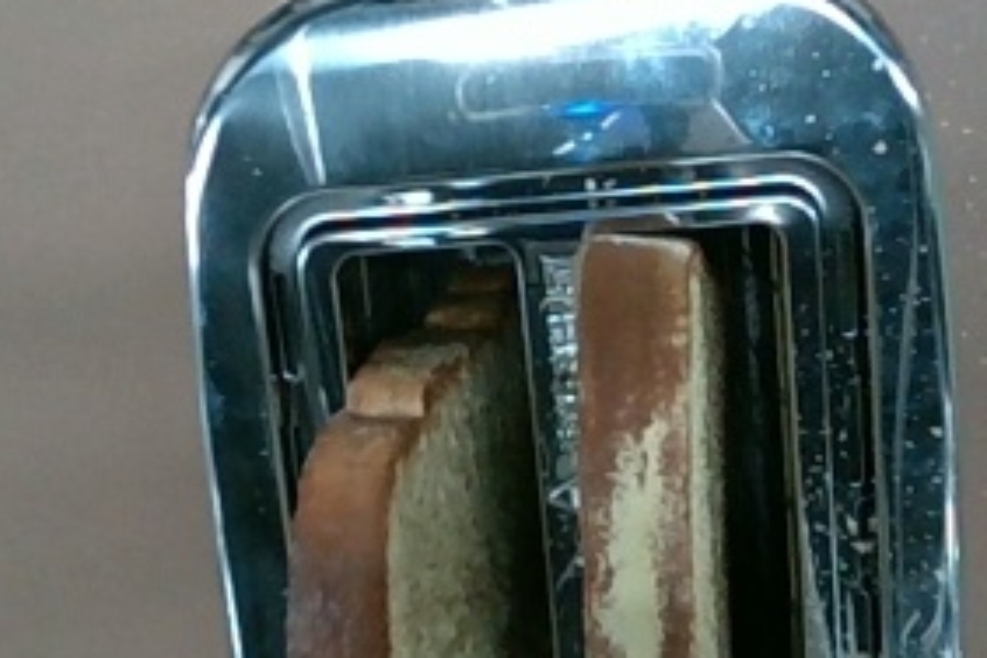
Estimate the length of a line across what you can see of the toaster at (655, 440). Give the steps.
True size ~ 15.0 cm
Opposite edges: (211, 472), (955, 419)
Size in the image = sqrt((955 - 211)**2 + (472 - 419)**2) = 746 px
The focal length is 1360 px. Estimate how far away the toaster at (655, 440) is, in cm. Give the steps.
Depth = focal length * true size / size in the image = 1360 * 15.0 / 746 = 27.3 cm
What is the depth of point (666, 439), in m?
0.214
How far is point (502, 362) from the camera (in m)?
0.308
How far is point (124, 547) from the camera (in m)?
0.472
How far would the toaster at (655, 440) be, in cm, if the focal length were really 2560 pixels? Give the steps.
Depth = focal length * true size / size in the image = 2560 * 15.0 / 746 = 51.5 cm
